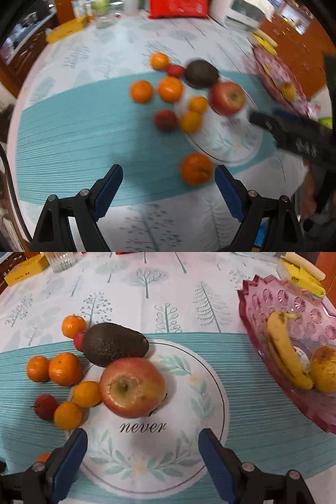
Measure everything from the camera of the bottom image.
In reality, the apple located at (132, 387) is 0.06 m wide.
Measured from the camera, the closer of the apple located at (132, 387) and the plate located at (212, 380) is the apple.
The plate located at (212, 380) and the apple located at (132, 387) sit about 0.11 m from each other.
